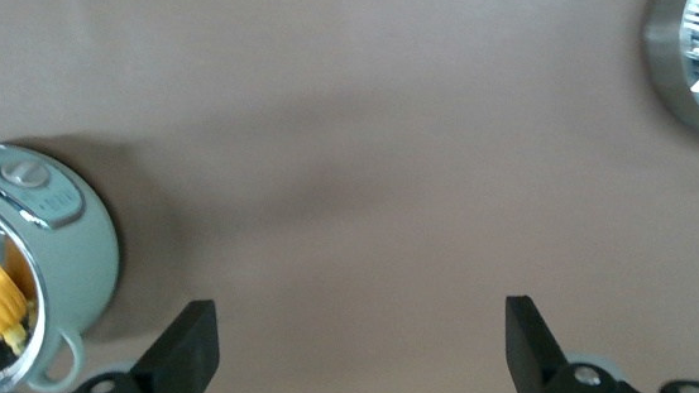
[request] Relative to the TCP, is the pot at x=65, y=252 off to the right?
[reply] No.
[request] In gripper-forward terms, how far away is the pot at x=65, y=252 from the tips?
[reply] 299 millimeters.
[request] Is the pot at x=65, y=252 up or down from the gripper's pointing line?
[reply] Down.
